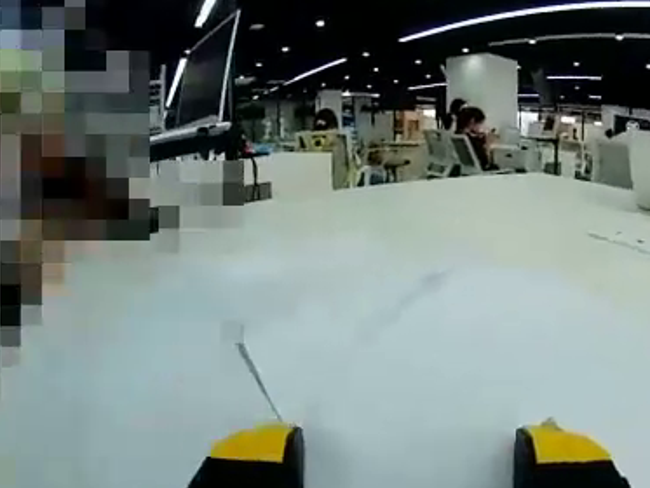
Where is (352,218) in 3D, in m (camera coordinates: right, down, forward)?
(0.034, -0.032, 0.457)

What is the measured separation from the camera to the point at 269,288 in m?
0.259

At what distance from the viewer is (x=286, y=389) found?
0.147 m

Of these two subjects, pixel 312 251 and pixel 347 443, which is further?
pixel 312 251

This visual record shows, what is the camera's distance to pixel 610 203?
20.45 inches

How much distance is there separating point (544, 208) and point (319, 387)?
0.476 meters

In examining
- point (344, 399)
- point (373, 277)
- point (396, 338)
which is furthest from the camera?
point (373, 277)

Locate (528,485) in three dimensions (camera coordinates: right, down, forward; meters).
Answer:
(0.046, 0.060, 0.065)

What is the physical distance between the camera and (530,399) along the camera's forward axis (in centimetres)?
11.9

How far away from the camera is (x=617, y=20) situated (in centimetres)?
299.9

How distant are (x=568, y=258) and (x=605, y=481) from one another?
26.5cm

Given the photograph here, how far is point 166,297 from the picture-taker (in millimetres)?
258

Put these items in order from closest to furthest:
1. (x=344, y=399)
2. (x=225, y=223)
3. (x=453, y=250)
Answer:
(x=344, y=399)
(x=453, y=250)
(x=225, y=223)

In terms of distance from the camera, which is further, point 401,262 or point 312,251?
point 312,251

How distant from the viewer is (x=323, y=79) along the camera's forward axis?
5.240 m

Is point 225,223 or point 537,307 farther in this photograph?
point 225,223

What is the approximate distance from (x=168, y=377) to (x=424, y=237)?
27.2 cm

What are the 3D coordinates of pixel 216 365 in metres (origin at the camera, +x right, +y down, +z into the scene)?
(-0.056, 0.058, 0.170)

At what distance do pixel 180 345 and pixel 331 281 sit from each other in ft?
0.388

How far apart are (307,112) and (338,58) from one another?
972mm

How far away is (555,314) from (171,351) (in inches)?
8.73

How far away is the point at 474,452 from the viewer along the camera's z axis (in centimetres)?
10.1

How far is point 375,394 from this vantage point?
0.455 feet
